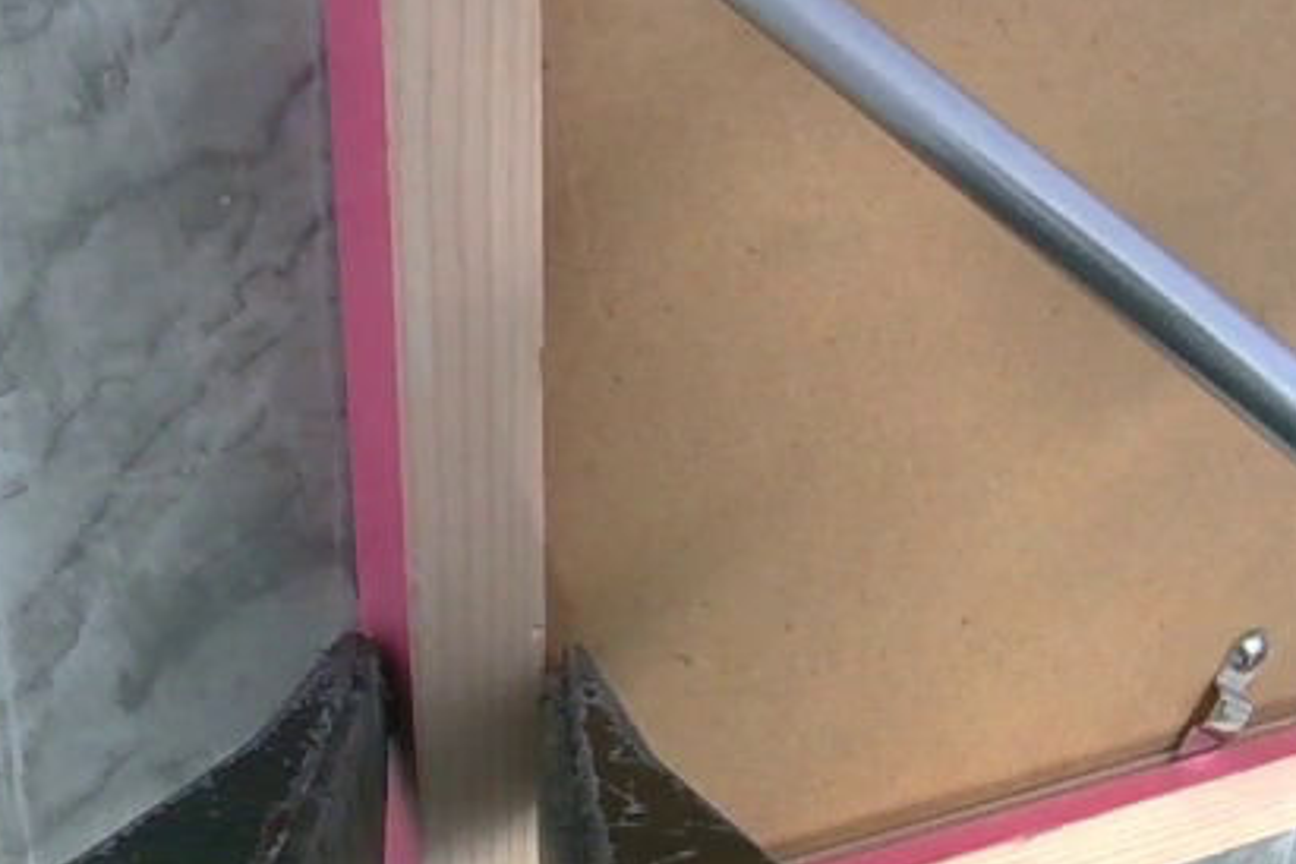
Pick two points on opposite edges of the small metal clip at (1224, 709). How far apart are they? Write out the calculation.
True size: about 1.9 cm
Opposite edges: (1199, 752), (1266, 638)
Apparent size = sqrt((1266 - 1199)^2 + (752 - 638)^2) = 132 px
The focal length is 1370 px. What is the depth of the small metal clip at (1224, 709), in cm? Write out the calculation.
Depth = focal length * true size / apparent size = 1370 * 1.9 / 132 = 19.7 cm
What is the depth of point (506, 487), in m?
0.13
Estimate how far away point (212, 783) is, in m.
0.10
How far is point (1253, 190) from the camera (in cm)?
16.8
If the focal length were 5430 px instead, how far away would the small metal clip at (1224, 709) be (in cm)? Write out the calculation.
Depth = focal length * true size / apparent size = 5430 * 1.9 / 132 = 78.2 cm
